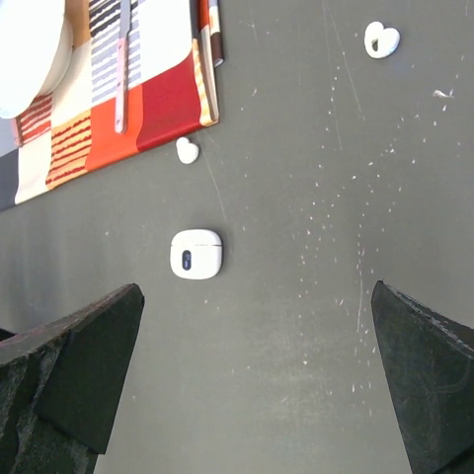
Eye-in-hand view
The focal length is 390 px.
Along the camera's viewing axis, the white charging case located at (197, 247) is 34.2 centimeters out.
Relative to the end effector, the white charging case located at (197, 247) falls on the left.
